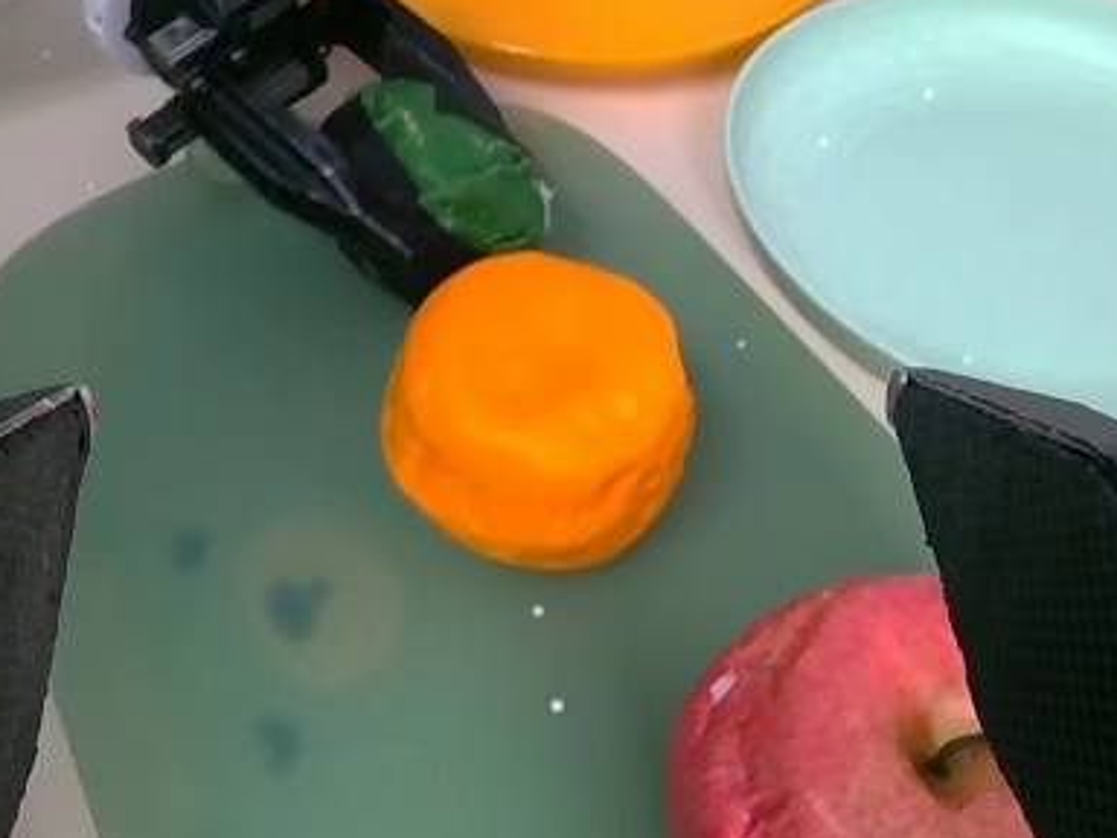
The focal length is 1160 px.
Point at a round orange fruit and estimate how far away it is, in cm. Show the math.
Pixel: (536, 429)
Edges: (395, 362), (685, 459)
Size in pixels = √((685 - 395)² + (459 - 362)²) = 306 px
True size ≈ 6.7 cm
Distance = focal length · true size / size in pixels = 1160 · 6.7 / 306 = 25.4 cm
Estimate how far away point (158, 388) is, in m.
0.310
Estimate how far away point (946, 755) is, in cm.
18.4
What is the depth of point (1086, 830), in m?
0.074
